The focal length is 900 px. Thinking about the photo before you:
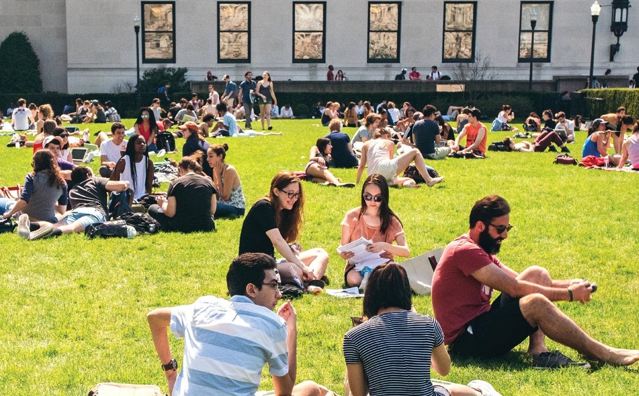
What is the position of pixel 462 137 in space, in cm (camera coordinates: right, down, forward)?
(340, -144, 2124)

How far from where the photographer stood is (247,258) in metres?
5.22

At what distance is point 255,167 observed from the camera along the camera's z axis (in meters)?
18.6

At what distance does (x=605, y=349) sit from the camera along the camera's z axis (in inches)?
262

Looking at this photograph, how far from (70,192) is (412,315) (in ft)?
26.9

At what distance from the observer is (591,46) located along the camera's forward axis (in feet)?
136

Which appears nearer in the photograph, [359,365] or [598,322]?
[359,365]

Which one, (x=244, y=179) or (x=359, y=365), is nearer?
(x=359, y=365)

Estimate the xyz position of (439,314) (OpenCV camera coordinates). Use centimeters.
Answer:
(93, 90, 691)

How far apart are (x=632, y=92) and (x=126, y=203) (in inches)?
904

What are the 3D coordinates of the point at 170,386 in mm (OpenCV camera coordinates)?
(-948, 1204, 5735)

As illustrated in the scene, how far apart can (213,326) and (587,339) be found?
3.00 m

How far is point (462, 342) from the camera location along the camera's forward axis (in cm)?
682

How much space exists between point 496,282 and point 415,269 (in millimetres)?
2265

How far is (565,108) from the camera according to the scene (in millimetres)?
34412

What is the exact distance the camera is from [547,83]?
38781 mm

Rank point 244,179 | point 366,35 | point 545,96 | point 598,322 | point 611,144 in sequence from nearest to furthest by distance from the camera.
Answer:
1. point 598,322
2. point 244,179
3. point 611,144
4. point 545,96
5. point 366,35

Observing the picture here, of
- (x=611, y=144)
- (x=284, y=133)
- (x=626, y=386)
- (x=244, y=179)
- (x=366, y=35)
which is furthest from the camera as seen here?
(x=366, y=35)

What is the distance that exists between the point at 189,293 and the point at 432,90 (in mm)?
30604

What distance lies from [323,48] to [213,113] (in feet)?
46.2

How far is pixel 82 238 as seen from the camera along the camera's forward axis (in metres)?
11.6

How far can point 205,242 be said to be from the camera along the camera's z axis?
1138cm
